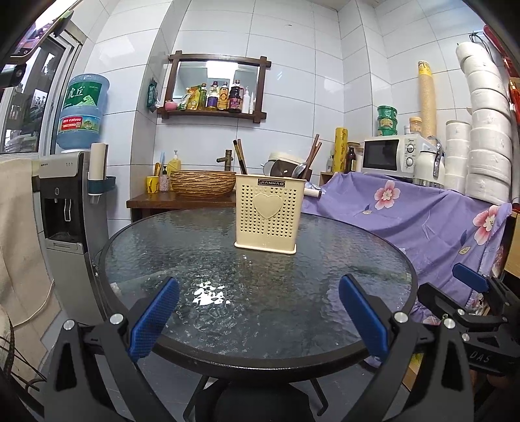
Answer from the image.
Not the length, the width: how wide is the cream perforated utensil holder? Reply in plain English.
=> Looks like 5.2 inches.
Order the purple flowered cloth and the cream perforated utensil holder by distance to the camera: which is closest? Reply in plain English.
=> the cream perforated utensil holder
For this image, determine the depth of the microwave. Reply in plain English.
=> Roughly 36.7 inches from the viewpoint.
